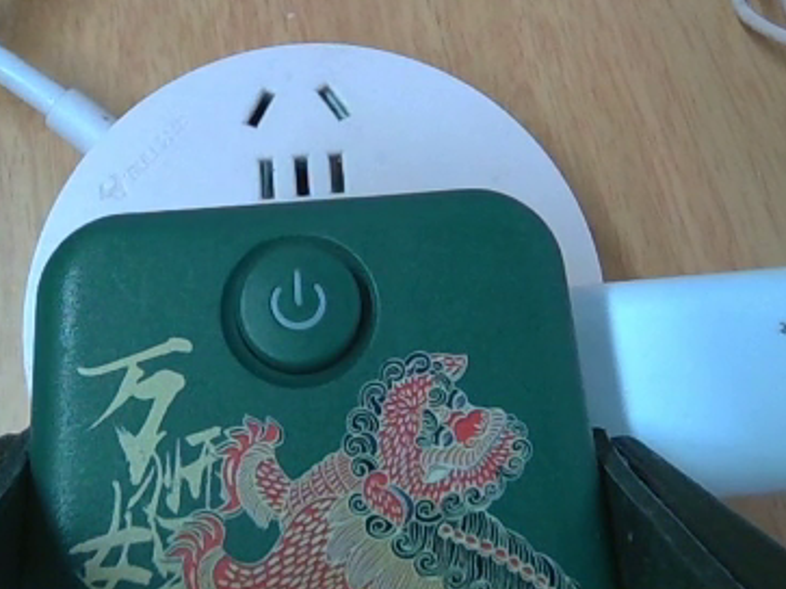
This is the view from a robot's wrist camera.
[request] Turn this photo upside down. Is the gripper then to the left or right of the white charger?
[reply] Right
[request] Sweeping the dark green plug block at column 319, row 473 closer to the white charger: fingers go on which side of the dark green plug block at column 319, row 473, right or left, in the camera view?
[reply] Left
